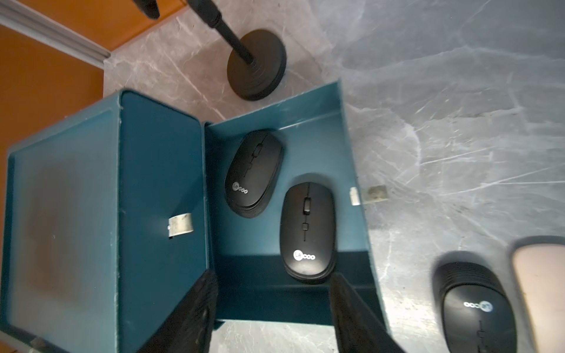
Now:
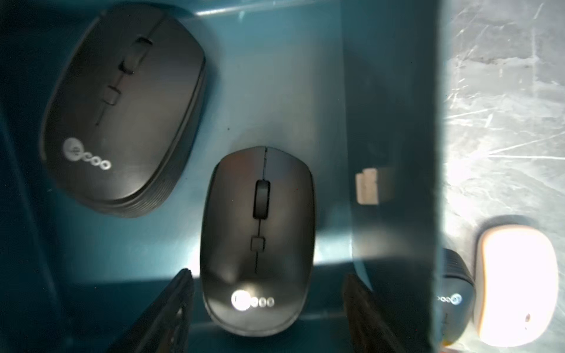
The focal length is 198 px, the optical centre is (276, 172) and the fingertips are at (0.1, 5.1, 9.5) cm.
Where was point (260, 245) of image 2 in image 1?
[306, 227]
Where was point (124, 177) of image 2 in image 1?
[251, 196]
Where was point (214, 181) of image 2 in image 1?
[285, 200]
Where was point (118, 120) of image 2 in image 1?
[251, 174]
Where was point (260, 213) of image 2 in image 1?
[306, 212]
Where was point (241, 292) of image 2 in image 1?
[298, 251]
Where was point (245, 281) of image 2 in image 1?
[300, 245]
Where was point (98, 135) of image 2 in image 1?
[244, 180]
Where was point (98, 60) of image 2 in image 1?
[244, 153]
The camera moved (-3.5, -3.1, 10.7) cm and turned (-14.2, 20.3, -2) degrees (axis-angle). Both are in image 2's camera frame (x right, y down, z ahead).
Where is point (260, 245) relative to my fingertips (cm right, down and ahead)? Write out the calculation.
Same point in image 1: (306, 227)
Lens distortion: small
With the camera's turn undone = (306, 227) rotated by (14.2, -20.3, 2) degrees = (234, 176)
Disparity in y = 176 − 245 = -69 px
Pixels from centre = 176 − 172 = 4 px
Depth = (focal length × move down − pixels from centre × move ahead) ÷ disparity = (198 × (-3.1) − 4 × 10.7) ÷ (-69) = (-613.8 − 42.8) ÷ (-69) = -656.6 ÷ (-69) = 9.5 cm
Right of the camera ≈ -0.8 cm
Down from the camera ≈ 3.3 cm
From the fingertips = (right, down, depth) − fingertips = (-0.8, 3.3, 9.5) − (0.1, 5.1, 9.5) = (-0.9, -1.8, 0.0) cm
Between the fingers? maybe
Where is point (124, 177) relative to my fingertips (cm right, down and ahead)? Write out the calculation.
Same point in image 1: (251, 196)
Lens distortion: small
With the camera's turn undone = (251, 196) rotated by (14.2, -20.3, 2) degrees = (172, 144)
Disparity in x = 172 − 124 = 48 px
Pixels from centre = 172 − 276 = -104 px
Depth = (focal length × move right − pixels from centre × move ahead) ÷ disparity = (198 × (-3.5) − (-104) × 10.7) ÷ 48 = (-693 − (-1112.8)) ÷ 48 = 419.8 ÷ 48 = 8.7 cm
Right of the camera = (x − centre x) × depth ÷ focal length = (124 − 276) × 8.7 ÷ 198 = -6.7 cm
Down from the camera = (y − centre y) × depth ÷ focal length = (177 − 172) × 8.7 ÷ 198 = 0.2 cm
From the fingertips = (right, down, depth) − fingertips = (-6.7, 0.2, 8.7) − (0.1, 5.1, 9.5) = (-6.8, -4.9, -0.8) cm
Between the fingers? no
